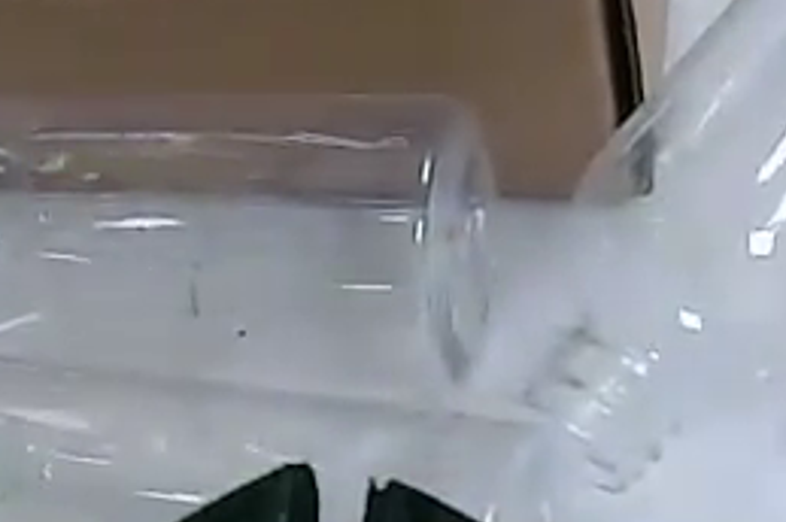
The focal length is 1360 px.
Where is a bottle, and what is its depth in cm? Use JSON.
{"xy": [295, 229], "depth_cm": 22.3}
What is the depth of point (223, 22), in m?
0.206
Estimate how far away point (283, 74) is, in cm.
21.6
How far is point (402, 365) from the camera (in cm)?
21.4
